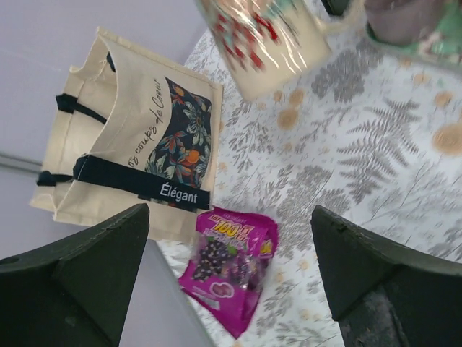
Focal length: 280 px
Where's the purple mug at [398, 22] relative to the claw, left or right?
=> Right.
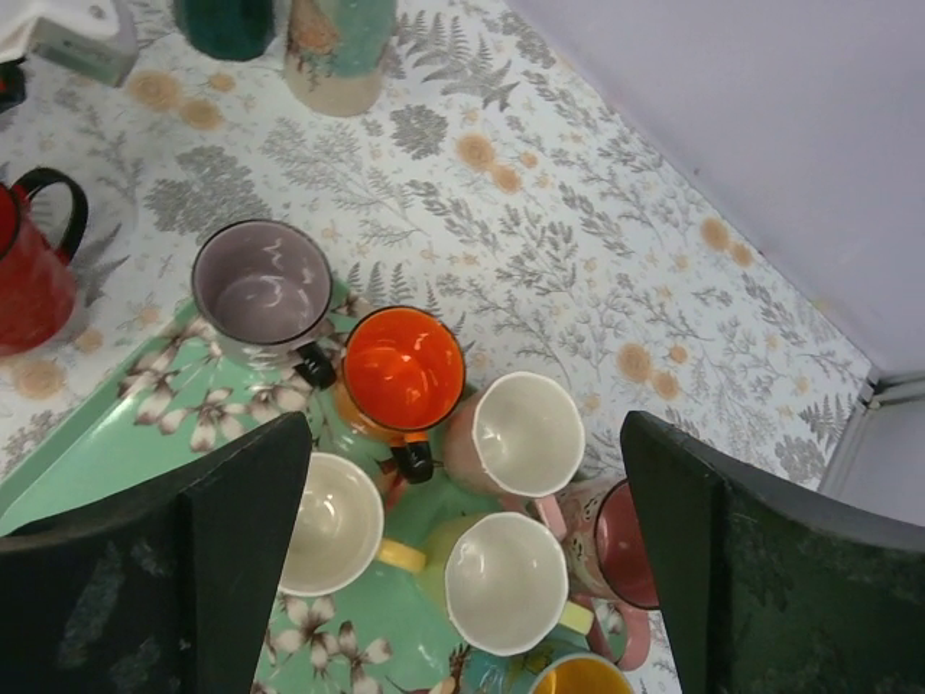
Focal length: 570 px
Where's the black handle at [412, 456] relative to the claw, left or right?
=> Left.
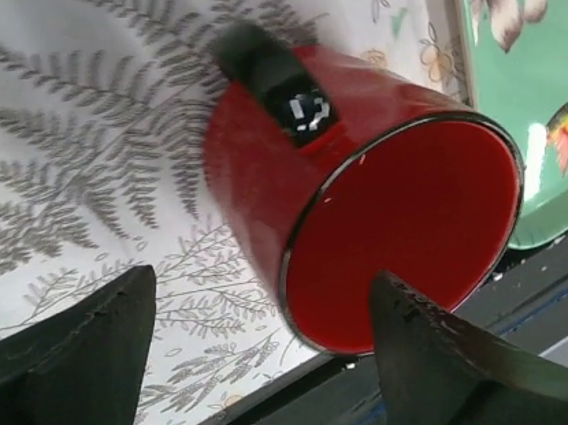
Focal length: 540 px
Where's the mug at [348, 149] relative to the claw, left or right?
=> Right.
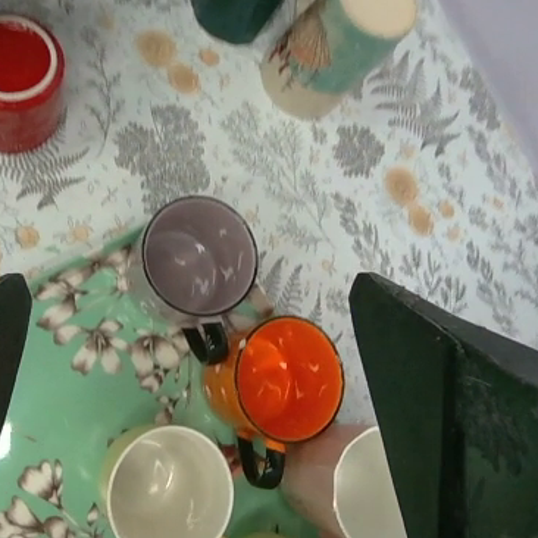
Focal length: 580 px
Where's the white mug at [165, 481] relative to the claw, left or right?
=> Left.
